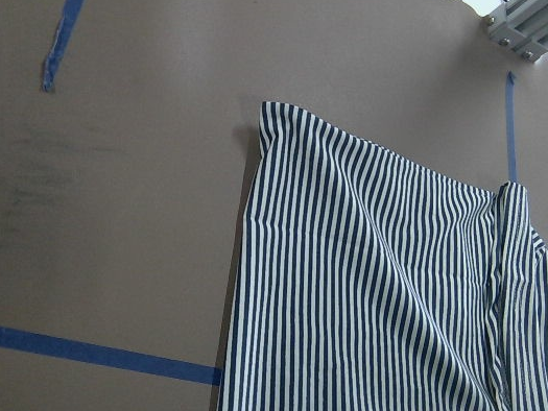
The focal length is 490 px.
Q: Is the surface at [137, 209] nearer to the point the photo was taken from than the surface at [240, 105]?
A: yes
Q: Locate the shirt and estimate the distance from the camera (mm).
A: [379, 314], 345 millimetres
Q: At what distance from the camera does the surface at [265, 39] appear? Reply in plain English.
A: The depth of the surface at [265, 39] is 386 millimetres.
